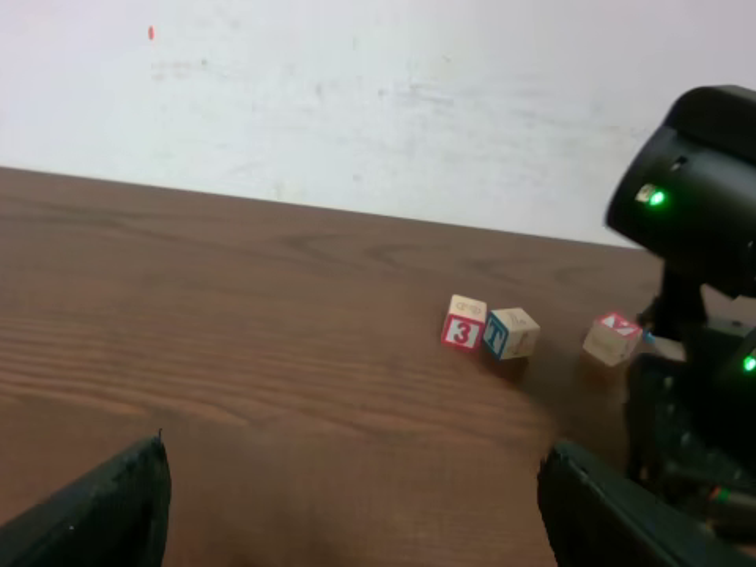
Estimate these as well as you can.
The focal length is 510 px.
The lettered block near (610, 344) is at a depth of 42 centimetres.
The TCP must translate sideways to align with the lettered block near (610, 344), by 21 centimetres to the right.
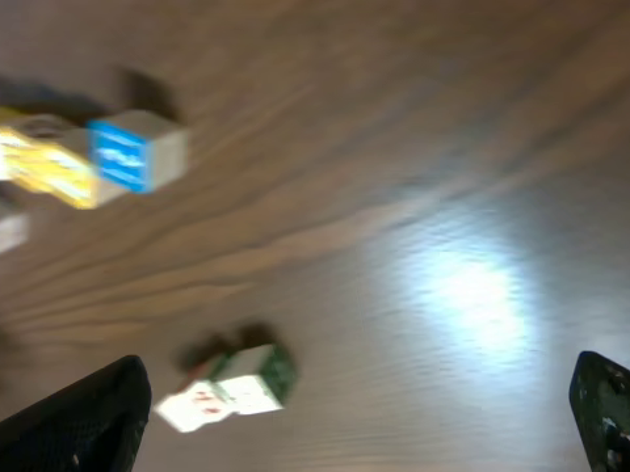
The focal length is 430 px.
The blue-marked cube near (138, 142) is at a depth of 20 centimetres.
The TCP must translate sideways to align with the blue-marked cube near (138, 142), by 10 centimetres to the left.
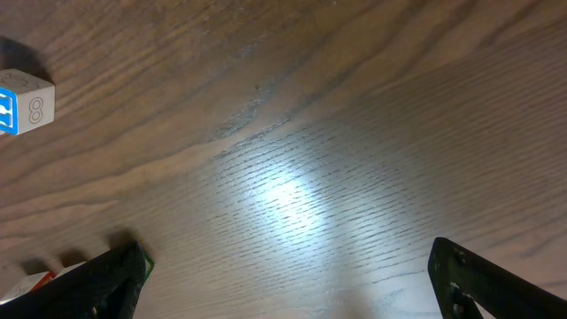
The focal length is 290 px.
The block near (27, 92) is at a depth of 18 centimetres.
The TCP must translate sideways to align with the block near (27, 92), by 16 centimetres to the left.
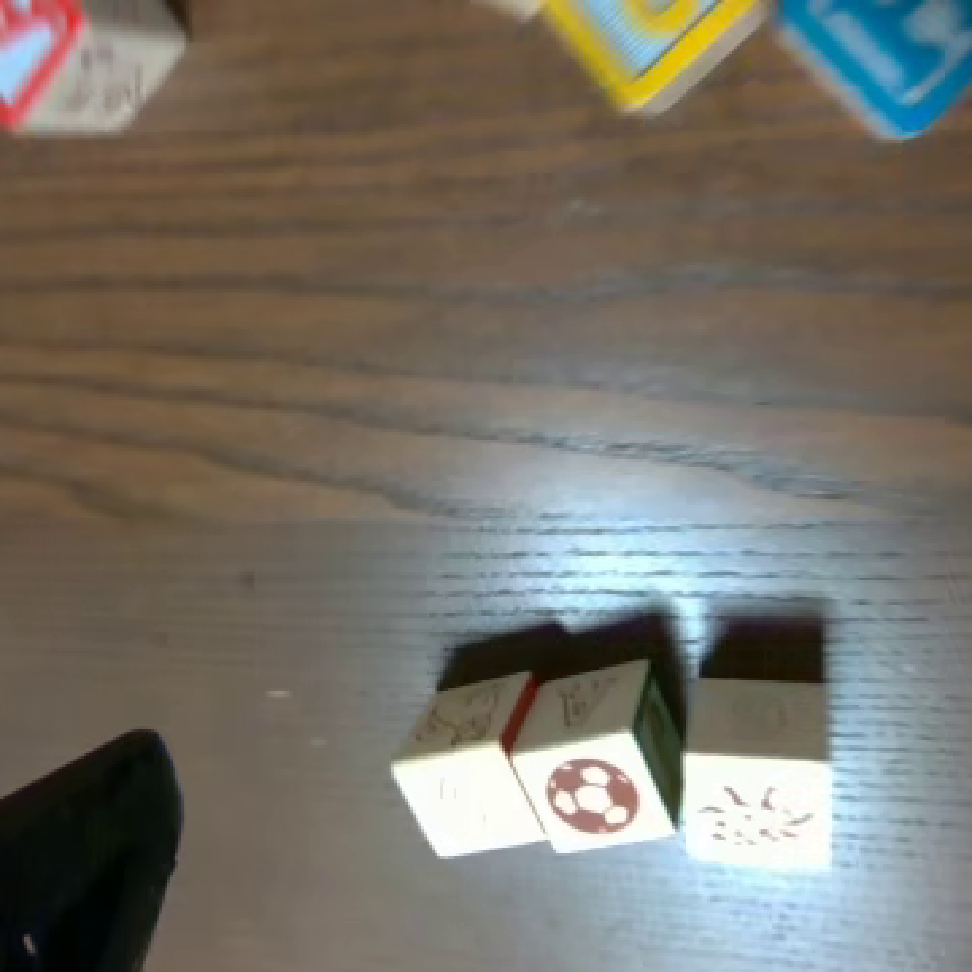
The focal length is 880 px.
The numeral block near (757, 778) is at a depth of 19 centimetres.
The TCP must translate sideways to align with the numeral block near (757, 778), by 3 centimetres to the right.
